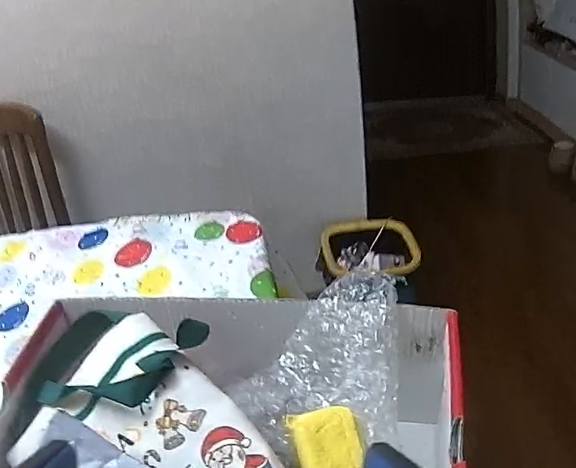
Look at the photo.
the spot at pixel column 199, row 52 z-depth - 4 feet.
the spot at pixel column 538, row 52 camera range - 9 feet.
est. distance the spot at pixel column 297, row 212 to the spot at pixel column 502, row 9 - 7 feet.
